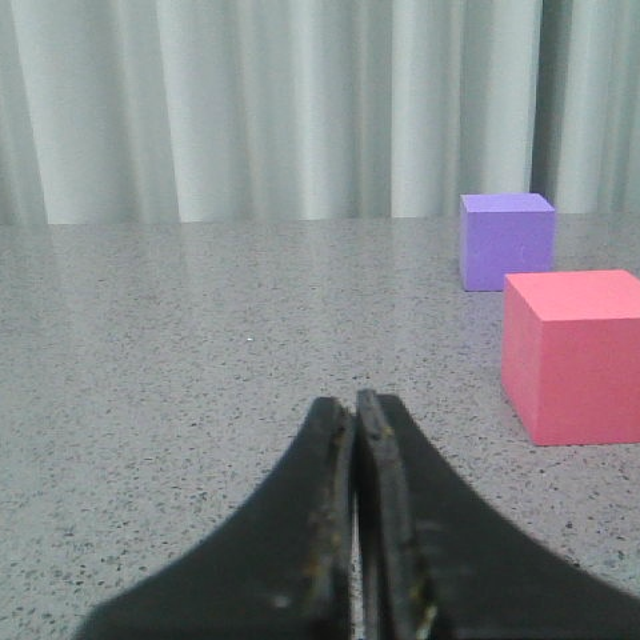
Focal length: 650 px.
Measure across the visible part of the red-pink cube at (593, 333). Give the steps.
True size ≈ 8.2 cm
Endpoints: (593, 271), (593, 443)
Size in pixels = 443 - 271 = 172 px
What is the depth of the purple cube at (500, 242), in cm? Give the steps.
True size ≈ 6.4 cm
Endpoints: (460, 242), (552, 242)
Size in pixels = 552 - 460 = 92 px
Depth = focal length · true size / size in pixels = 650 · 6.4 / 92 = 45.2 cm
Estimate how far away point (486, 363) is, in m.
0.366
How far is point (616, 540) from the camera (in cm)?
23.3
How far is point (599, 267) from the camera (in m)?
0.522
